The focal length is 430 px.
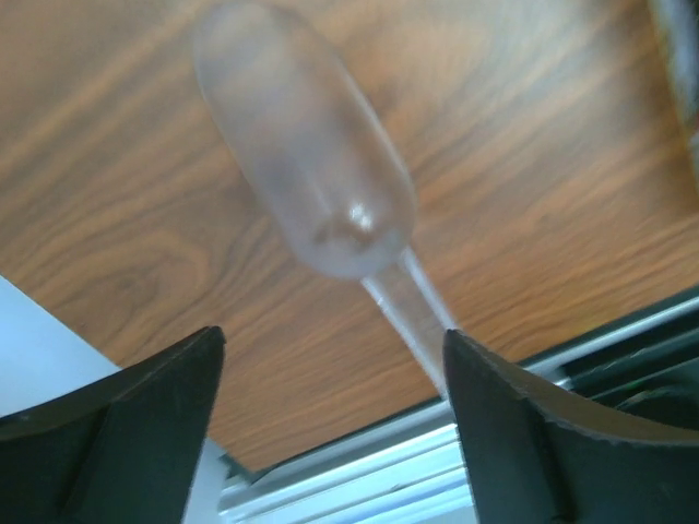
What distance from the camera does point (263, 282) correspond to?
0.219m

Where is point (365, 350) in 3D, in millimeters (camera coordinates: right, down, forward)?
(5, 49, 245)

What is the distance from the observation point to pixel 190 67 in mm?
165

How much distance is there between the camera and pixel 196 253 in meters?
0.209

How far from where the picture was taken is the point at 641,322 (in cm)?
23.8

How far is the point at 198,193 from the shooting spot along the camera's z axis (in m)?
0.193

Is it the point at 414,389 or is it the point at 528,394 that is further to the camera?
the point at 414,389

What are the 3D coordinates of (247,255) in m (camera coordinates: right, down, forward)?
(-0.054, -0.005, 0.210)

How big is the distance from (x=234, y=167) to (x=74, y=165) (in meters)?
0.070

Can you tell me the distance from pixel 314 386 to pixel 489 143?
17.0 centimetres

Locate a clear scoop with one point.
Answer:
(311, 153)

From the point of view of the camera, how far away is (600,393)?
9.98 inches

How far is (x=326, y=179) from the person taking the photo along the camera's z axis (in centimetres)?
18.6

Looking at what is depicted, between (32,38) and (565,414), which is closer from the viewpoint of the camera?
(565,414)

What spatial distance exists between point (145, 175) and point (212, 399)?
10.9 centimetres

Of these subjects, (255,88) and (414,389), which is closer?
(255,88)

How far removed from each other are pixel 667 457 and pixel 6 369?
0.946 ft

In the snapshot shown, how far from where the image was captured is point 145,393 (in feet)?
0.294
